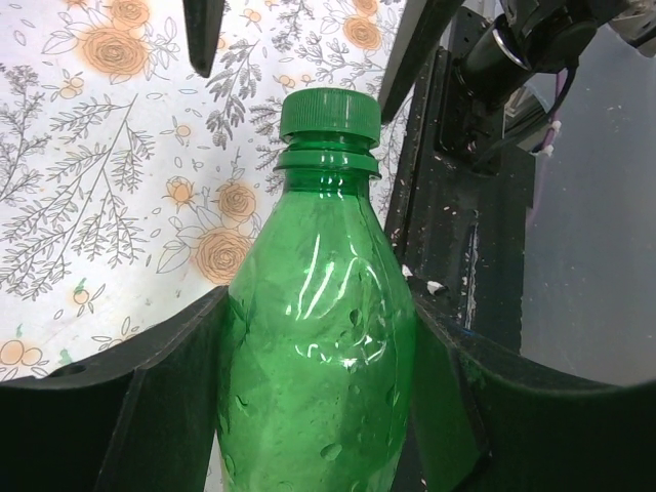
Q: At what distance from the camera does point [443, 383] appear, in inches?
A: Point [443, 383] sits about 3.7 in away.
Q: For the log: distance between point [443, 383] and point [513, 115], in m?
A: Roughly 0.411 m.
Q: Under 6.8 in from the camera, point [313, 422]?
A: Yes
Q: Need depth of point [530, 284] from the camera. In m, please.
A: Close to 0.358 m.
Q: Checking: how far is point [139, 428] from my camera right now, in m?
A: About 0.073 m.
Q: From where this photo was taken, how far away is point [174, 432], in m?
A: Maybe 0.091 m.
